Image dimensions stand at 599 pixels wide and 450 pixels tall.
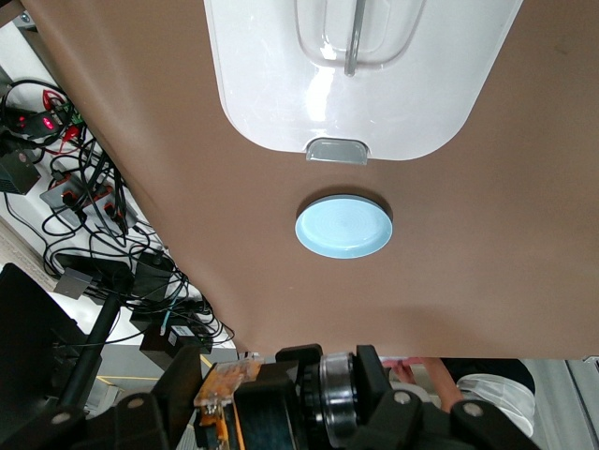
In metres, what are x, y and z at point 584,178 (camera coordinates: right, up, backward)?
(0.450, 0.076, -0.571)

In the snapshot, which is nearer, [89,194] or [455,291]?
[89,194]

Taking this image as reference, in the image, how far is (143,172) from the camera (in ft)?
2.076

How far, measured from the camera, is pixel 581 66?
1.437ft

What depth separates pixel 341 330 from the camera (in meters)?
1.085

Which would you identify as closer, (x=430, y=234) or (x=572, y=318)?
(x=430, y=234)

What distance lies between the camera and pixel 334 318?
1.025 m

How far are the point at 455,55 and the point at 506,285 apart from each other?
69.2cm

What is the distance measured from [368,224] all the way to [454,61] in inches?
16.08

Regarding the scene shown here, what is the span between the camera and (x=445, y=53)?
0.294 meters

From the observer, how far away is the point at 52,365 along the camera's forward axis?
825 millimetres

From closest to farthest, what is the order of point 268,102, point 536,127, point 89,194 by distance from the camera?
point 268,102, point 536,127, point 89,194

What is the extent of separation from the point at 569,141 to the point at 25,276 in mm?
1011

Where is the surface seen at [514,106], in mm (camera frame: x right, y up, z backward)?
(287, 162, -484)

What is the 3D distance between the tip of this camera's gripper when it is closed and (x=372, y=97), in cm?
25.2

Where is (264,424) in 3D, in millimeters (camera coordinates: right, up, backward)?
(-13, -70, -127)

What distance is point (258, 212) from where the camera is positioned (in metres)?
0.693

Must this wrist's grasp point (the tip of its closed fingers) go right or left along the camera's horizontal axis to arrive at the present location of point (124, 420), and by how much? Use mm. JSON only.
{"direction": "left", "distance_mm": 39}

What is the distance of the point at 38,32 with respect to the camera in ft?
1.483

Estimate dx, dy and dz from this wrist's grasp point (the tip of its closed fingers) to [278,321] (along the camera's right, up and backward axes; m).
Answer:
(-0.058, -0.218, -0.902)

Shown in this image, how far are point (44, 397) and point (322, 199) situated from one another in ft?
2.497

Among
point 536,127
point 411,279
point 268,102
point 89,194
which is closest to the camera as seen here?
point 268,102

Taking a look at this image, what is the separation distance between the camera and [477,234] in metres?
0.695

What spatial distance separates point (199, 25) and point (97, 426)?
45.0 centimetres

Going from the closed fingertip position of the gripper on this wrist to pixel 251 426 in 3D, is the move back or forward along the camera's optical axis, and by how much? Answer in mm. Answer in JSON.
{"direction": "back", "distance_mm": 36}

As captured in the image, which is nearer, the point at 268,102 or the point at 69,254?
the point at 268,102

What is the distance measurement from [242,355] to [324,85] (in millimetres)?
1173
